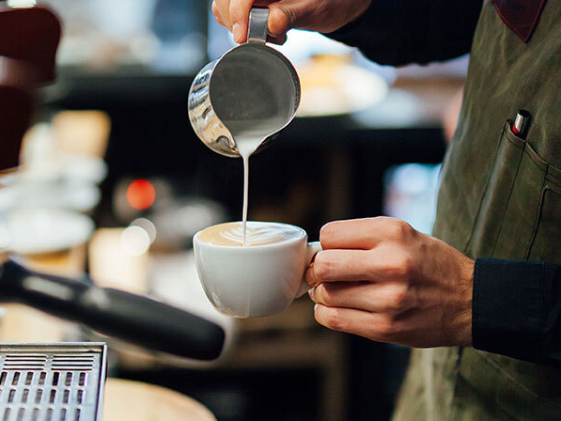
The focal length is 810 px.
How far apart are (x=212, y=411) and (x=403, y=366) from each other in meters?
0.63

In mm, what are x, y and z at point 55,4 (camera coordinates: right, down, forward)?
(-820, -754, 2917)

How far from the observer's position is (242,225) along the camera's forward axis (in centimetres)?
90

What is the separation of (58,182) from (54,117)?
0.82 meters

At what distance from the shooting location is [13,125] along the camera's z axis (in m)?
0.55

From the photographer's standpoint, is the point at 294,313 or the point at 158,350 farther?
the point at 294,313

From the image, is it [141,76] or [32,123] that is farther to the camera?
[141,76]

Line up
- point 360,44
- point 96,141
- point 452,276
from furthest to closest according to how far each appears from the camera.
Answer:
point 96,141 → point 360,44 → point 452,276

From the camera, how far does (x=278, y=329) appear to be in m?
2.51

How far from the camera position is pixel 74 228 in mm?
1740

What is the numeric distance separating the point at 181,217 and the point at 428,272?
180 centimetres

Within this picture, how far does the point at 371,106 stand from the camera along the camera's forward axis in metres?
2.63

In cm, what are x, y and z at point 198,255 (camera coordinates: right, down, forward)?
(-9, 5, 86)

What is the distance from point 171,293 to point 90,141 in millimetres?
552

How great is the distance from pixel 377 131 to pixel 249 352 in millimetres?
772

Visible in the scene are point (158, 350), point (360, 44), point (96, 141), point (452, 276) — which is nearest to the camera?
point (158, 350)

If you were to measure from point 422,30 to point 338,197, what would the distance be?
4.24 ft

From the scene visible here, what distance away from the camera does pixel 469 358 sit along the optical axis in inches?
44.1

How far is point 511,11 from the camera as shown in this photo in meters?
1.03

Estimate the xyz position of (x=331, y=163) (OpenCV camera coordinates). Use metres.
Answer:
(0.16, -0.15, 2.54)

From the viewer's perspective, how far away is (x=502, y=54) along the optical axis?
1052 millimetres

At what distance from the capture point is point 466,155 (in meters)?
1.12

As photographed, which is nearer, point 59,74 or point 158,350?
point 158,350
